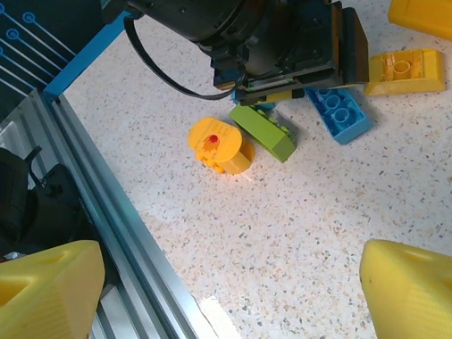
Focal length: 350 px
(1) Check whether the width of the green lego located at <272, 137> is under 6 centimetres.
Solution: Yep.
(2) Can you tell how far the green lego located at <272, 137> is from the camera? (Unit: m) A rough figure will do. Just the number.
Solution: 0.30
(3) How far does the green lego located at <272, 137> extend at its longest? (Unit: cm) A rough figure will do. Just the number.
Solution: 7
